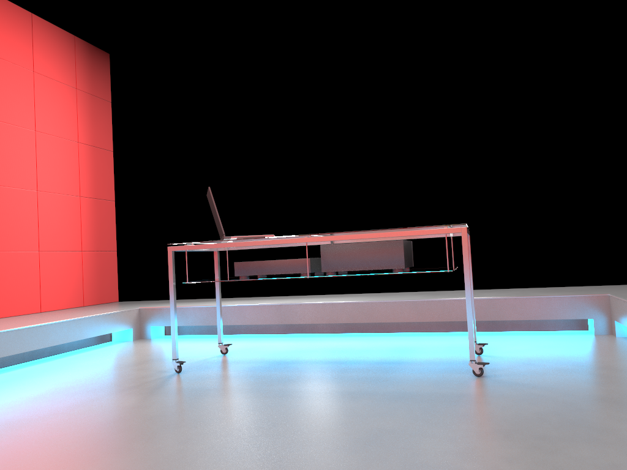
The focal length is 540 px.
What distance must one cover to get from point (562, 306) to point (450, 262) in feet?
3.65

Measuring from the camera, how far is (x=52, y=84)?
15.5 ft

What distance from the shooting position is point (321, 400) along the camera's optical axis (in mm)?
2171

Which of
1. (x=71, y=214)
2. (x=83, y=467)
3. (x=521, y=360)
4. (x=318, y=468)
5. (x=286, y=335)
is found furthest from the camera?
(x=71, y=214)

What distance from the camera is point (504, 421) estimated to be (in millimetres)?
1777

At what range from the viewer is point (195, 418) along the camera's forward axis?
2.01 metres

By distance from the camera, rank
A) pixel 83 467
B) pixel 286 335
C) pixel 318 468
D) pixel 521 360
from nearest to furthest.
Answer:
pixel 318 468 → pixel 83 467 → pixel 521 360 → pixel 286 335

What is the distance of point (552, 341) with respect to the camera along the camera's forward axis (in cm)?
325

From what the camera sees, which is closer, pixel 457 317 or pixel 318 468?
pixel 318 468

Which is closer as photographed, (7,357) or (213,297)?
(7,357)

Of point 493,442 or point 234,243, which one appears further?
point 234,243

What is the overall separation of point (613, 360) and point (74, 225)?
14.1ft

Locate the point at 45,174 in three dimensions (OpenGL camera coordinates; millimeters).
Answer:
(-2256, 513, -4573)

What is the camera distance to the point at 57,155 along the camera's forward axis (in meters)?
4.71

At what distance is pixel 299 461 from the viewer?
5.00 feet

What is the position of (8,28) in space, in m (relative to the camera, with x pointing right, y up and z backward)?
(-2.42, 1.64, -4.30)

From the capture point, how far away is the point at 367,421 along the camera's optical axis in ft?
6.11

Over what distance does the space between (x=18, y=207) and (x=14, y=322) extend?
109cm

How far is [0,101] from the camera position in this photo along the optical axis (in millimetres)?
4185

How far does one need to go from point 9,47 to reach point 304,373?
3580 mm

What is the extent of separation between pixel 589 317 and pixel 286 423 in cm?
238

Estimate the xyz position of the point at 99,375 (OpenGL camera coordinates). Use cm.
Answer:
(-116, -76, -294)

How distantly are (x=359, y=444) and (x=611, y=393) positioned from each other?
1074 mm
